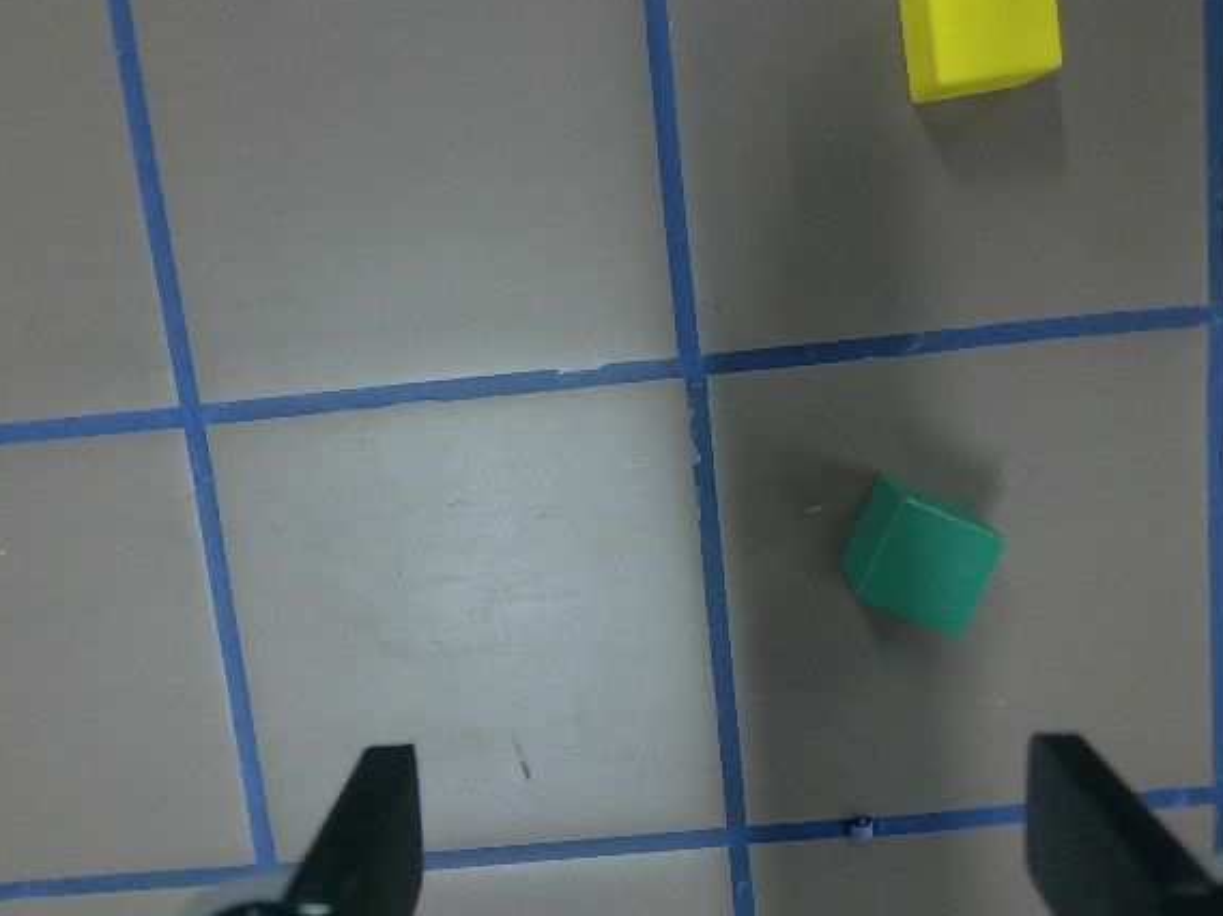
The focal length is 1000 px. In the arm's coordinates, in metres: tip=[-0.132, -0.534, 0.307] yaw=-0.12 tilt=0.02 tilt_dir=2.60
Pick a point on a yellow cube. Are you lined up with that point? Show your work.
Yellow cube: at (979, 11)
Where the gripper would land: (683, 456)
Gap right in the image ≈ 0.119 m
Gap up in the image ≈ 0.184 m
Image right, in the arm's axes = (cos(yaw), sin(yaw)) = (cos(-0.12), sin(-0.12)) = (0.993, -0.120)
Image up, in the arm's axes = (-sin(yaw), cos(yaw)) = (0.120, 0.993)
Move = gap right × image right + gap up × image up = 0.119 × (0.993, -0.120) + 0.184 × (0.120, 0.993) = (0.140, 0.168) m
Goal = tip + move = (-0.132, -0.534) + (0.140, 0.168) = (0.008, -0.366) m
Length of the move = √(0.140² + 0.168²) = 0.219 m
Lined up (within 0.02 m)? 0.219 ≥ 0.02, so no
